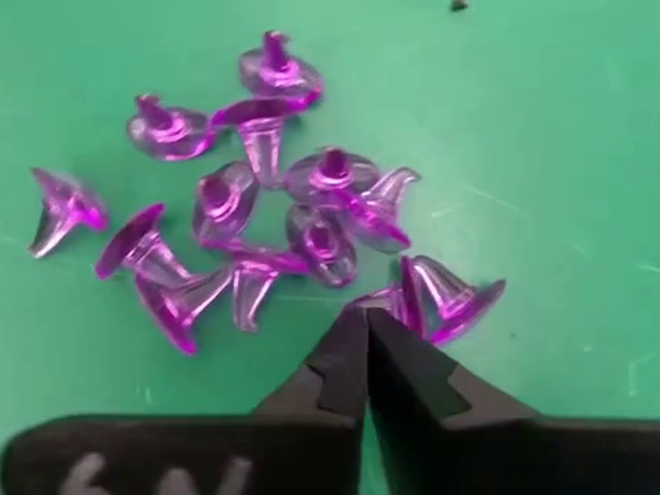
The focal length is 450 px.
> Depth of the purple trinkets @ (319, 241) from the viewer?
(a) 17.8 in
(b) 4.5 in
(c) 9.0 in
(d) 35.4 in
(b)
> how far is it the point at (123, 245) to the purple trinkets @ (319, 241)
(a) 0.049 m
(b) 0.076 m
(a)
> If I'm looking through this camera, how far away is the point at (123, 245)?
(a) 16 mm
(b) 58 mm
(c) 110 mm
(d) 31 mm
(c)
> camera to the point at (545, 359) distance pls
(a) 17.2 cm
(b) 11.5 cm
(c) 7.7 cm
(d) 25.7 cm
(b)
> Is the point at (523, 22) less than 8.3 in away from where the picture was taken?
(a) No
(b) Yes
(b)
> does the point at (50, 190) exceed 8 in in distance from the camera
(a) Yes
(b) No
(b)
